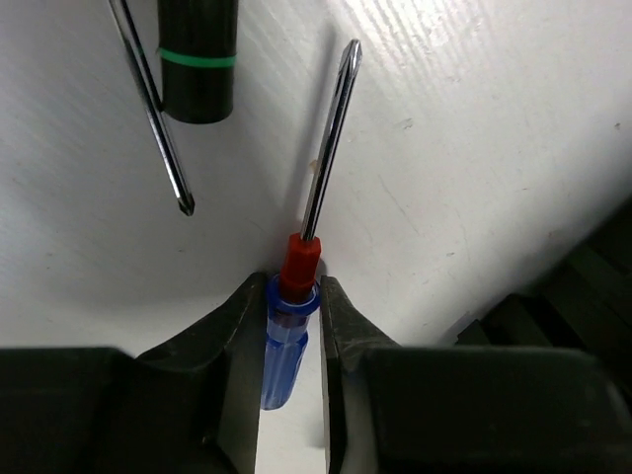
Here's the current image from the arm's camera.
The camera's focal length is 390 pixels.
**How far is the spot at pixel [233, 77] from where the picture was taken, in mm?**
The spot at pixel [233, 77] lies at roughly 89 millimeters from the camera.

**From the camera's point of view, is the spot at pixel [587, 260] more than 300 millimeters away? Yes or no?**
no

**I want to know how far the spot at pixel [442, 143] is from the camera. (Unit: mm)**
The estimated depth of the spot at pixel [442, 143] from the camera is 122 millimeters.

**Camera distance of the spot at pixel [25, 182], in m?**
Measured from the camera, the spot at pixel [25, 182] is 0.108 meters away.

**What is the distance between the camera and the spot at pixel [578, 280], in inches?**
The distance between the lens and the spot at pixel [578, 280] is 6.1 inches.

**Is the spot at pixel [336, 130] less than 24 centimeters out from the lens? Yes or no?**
yes

